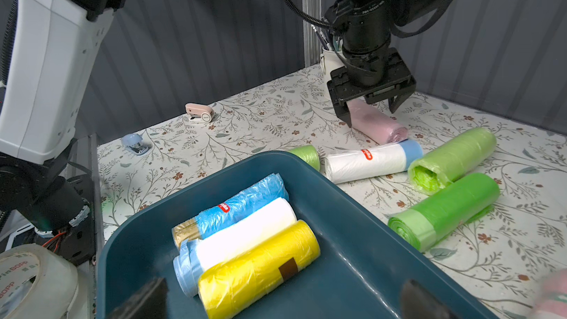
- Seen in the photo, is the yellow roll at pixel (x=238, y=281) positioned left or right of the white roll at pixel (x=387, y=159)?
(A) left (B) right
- (A) left
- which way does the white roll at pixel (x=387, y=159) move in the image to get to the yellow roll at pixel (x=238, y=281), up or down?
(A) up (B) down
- (B) down
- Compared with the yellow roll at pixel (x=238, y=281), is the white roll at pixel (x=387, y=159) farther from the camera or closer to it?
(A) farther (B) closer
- (A) farther
